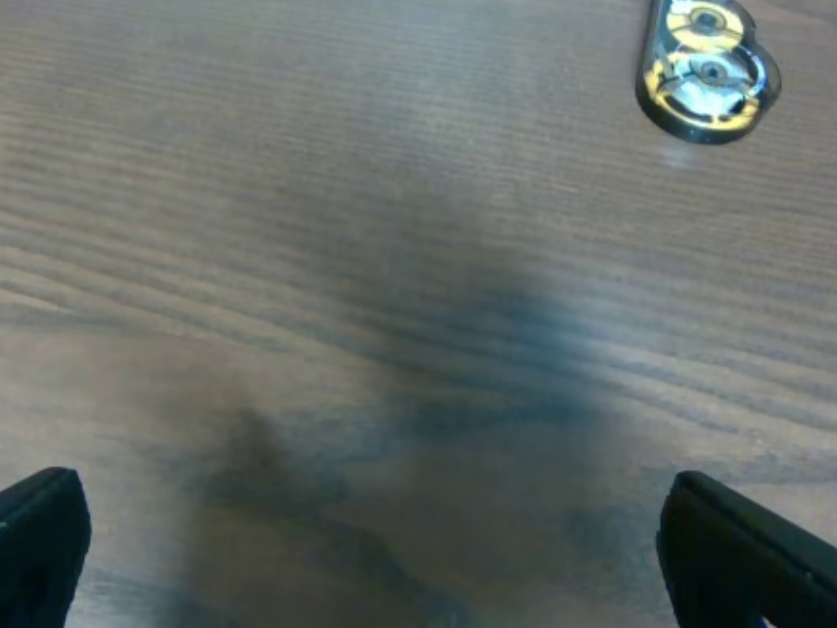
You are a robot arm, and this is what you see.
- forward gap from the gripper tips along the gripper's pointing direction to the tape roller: 165 mm
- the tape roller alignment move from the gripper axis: Right 123 mm and up 42 mm
